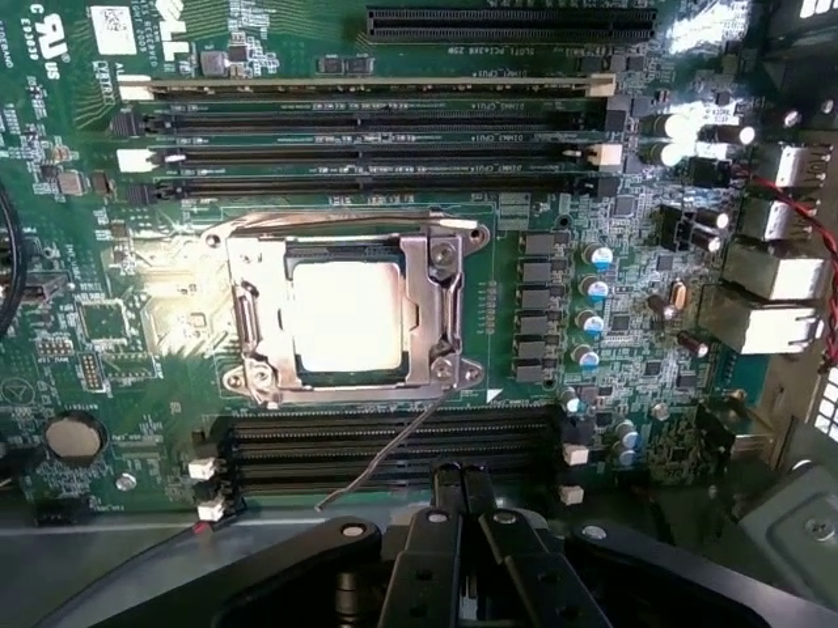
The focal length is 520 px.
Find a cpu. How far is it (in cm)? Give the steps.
Location: (345, 318)
Opposite edges: (345, 260), (349, 372)
Span in the image = √((349 − 345)² + (372 − 260)²) = 112 px
True span ≈ 4.3 cm
Depth = focal length × true span / span in the image = 520 × 4.3 / 112 = 20.0 cm
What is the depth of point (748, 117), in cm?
18.0
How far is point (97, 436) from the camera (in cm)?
20.5
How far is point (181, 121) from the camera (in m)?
0.166
